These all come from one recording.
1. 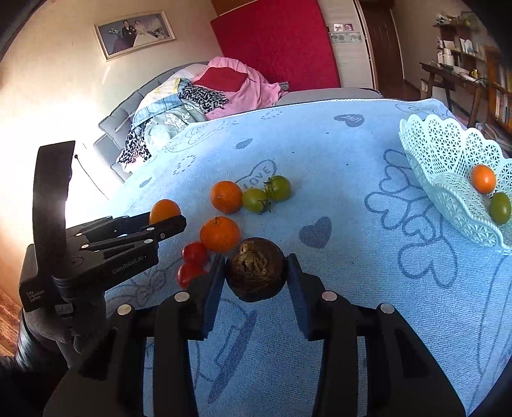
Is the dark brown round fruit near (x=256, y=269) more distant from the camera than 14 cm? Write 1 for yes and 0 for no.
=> 0
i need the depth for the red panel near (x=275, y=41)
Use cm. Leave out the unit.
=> 211
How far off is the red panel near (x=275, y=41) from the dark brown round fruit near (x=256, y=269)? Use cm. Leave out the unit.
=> 323
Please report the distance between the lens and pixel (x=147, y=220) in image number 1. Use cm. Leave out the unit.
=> 20
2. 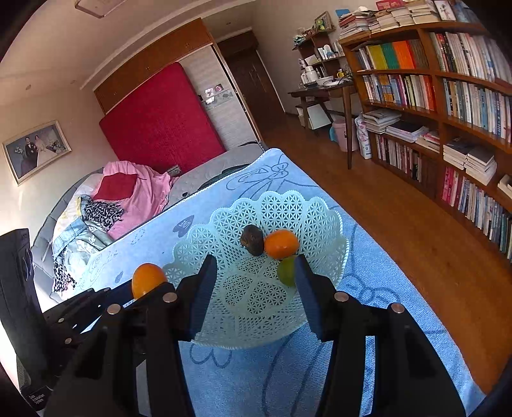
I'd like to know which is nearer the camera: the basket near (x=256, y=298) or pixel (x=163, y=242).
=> basket near (x=256, y=298)
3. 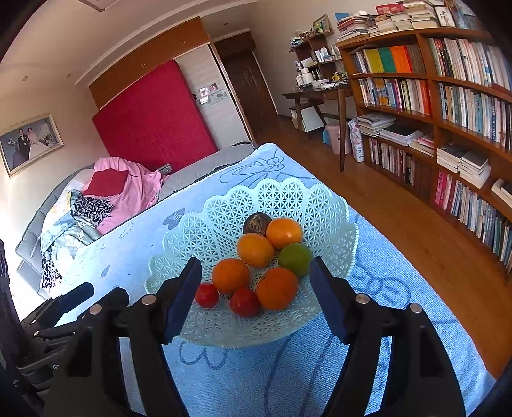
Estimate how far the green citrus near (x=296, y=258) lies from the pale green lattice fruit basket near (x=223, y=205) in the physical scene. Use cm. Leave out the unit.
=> 14
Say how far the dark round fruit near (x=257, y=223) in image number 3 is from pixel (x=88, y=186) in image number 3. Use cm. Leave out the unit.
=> 200
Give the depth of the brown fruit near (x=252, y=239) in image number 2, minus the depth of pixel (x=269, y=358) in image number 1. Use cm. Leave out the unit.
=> 14
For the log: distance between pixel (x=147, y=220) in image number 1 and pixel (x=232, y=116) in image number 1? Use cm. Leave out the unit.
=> 44
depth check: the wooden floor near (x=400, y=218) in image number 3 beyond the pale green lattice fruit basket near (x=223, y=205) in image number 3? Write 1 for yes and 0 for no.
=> 1
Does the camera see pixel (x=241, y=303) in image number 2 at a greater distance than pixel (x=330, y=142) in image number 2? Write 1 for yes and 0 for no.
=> 0
